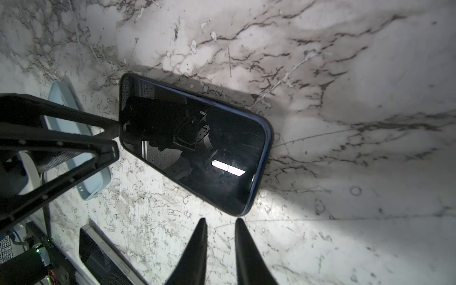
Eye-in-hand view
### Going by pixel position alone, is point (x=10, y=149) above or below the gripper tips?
above

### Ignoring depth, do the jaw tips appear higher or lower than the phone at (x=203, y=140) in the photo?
lower

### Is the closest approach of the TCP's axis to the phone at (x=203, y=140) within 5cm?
yes

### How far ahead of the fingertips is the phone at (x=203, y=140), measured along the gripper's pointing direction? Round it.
~5cm

